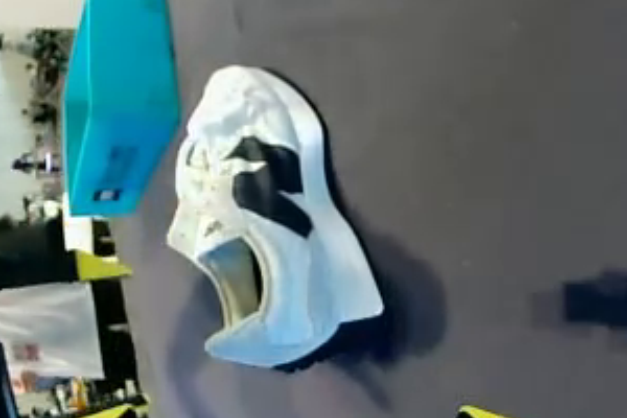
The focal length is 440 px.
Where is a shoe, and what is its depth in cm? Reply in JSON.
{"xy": [258, 222], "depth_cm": 30.4}
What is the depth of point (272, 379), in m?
0.47
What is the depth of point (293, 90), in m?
0.36
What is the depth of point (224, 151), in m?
0.34
